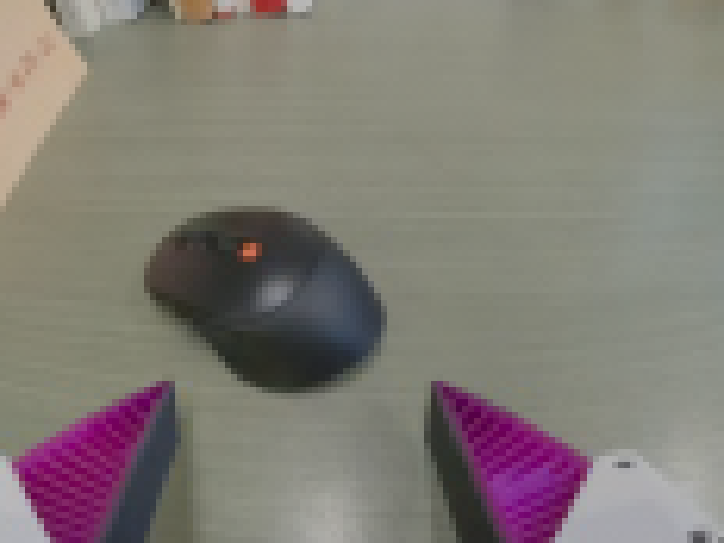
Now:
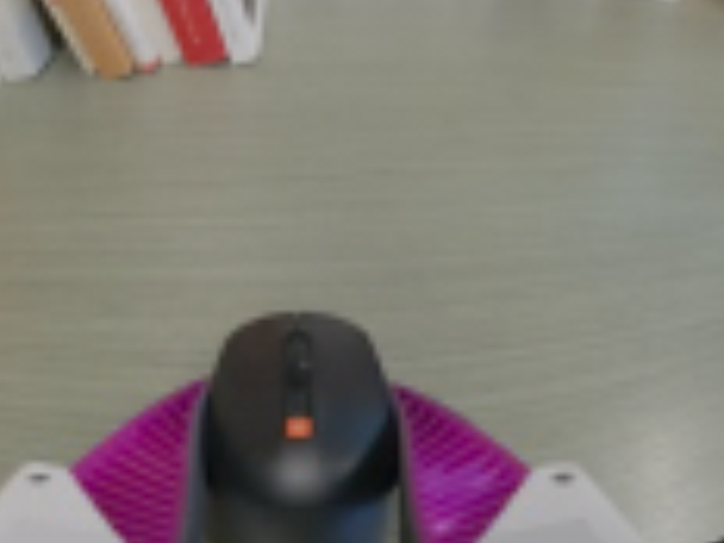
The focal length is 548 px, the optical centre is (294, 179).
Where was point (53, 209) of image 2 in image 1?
[148, 98]
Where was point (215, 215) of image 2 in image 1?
[271, 101]
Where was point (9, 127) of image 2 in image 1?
[110, 53]
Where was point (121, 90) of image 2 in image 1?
[203, 31]
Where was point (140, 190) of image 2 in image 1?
[216, 87]
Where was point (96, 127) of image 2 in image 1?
[183, 52]
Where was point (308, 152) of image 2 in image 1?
[343, 68]
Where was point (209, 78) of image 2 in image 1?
[272, 26]
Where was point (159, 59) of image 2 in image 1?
[234, 8]
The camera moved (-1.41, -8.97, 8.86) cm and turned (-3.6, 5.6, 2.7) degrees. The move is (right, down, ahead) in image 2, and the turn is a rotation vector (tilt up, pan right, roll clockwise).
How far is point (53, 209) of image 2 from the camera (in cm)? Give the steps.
Same point in image 1: (148, 98)
Lens distortion: too large to triangulate
Estimated depth ≈ 27.0 cm
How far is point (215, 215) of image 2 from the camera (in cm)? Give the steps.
Same point in image 1: (271, 101)
Lens distortion: small
With the camera's turn undone = (271, 101) rotated by (3.6, -5.6, -2.7) degrees = (212, 67)
Shift in y = 67 - 215 = -148 px
Pixels from centre = 67 - 179 = -112 px
Depth = (focal length × move down - pixels from centre × move ahead) / shift = (548 × (-8.97) - (-112) × 8.86) / (-148) = (-4915.56 - (-992.32)) / (-148) = -3923.24 / (-148) = 26.5 cm
